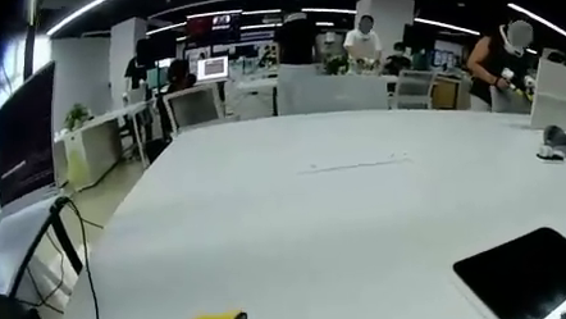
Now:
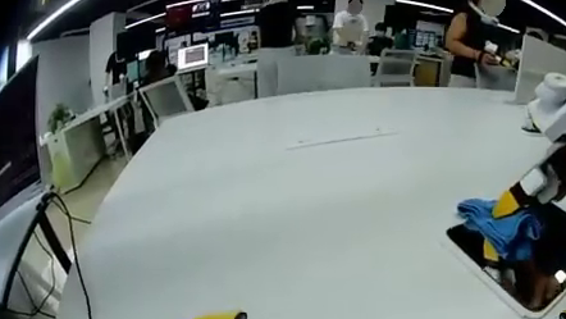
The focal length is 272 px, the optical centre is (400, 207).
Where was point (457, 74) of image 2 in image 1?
[475, 96]
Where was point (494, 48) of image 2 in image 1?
[511, 74]
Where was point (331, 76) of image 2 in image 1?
[348, 95]
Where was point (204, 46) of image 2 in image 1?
[223, 59]
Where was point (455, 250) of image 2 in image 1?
[460, 286]
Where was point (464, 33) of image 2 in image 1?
[485, 57]
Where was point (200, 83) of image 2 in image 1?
[219, 95]
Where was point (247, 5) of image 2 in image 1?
[267, 20]
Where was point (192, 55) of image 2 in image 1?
[212, 67]
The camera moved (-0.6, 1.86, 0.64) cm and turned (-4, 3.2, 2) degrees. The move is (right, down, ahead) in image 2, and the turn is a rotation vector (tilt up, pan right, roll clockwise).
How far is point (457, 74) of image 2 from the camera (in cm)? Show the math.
In image 1: (475, 96)
Lens distortion: too large to triangulate
Depth: about 166.0 cm
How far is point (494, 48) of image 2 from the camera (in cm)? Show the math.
In image 1: (511, 74)
Lens distortion: too large to triangulate
Depth: about 138.2 cm
